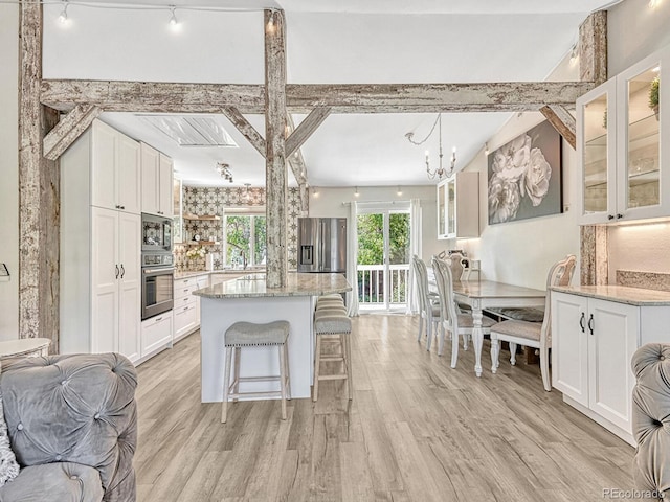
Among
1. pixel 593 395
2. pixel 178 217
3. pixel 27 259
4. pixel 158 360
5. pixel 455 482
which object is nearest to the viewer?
pixel 455 482

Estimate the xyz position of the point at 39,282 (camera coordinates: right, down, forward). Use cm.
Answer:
(-233, 25, 295)

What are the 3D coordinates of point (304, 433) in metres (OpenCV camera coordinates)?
(-0.19, 1.14, 2.33)

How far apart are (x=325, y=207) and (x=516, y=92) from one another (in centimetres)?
422

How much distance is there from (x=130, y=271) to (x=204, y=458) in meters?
2.31

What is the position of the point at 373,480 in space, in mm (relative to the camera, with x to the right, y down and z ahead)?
(189, 1135, 1845)

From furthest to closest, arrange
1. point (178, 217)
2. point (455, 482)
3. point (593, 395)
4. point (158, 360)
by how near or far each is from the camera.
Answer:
point (178, 217) > point (158, 360) > point (593, 395) > point (455, 482)

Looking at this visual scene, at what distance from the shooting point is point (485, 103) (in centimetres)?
309

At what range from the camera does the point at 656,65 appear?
2236mm

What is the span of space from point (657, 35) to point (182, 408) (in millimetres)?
4225

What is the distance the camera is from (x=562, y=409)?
8.70ft

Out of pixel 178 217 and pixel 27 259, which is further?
pixel 178 217

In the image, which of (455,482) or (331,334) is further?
(331,334)

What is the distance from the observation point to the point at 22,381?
1.26 meters

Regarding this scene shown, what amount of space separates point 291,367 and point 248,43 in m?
2.62

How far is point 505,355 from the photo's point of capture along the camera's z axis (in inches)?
163

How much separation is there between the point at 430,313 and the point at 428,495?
8.73 ft

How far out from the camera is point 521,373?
3455 millimetres

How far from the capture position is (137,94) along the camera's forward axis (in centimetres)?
298

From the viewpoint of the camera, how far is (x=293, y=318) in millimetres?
2928

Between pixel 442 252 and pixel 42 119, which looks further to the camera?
pixel 442 252

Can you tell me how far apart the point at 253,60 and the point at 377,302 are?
194 inches

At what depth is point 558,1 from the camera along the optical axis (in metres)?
2.85
